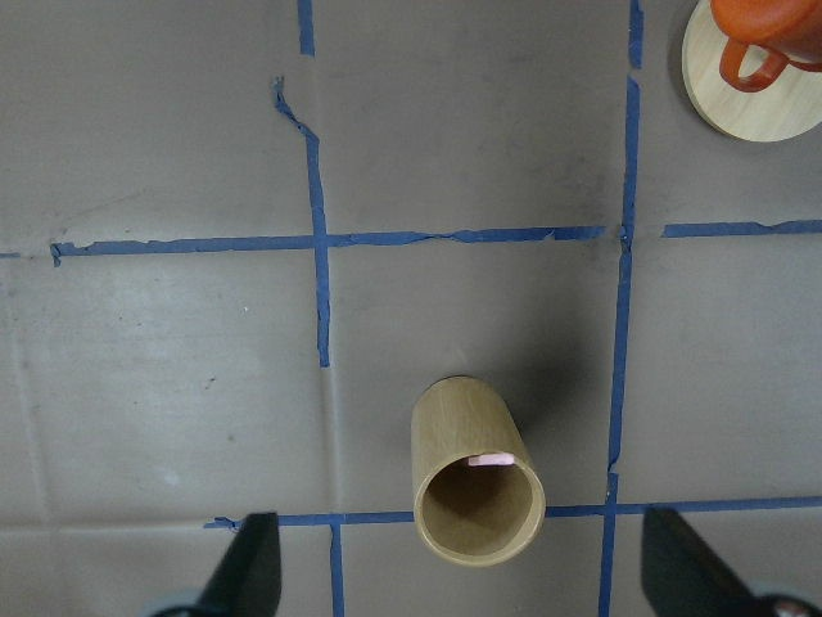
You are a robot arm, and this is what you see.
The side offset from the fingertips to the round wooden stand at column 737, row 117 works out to 8.8 in right.
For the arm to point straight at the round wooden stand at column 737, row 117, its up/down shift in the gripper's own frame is 6.7 in up.
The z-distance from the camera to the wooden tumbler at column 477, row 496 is 17.4 in.
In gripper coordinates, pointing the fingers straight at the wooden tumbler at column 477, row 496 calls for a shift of 1.3 in right and 4.2 in down.
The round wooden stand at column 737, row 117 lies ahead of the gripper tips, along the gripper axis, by 11.2 in.
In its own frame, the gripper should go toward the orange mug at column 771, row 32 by 6.4 in right and 7.1 in up.
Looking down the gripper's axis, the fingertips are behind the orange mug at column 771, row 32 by 5.7 in.
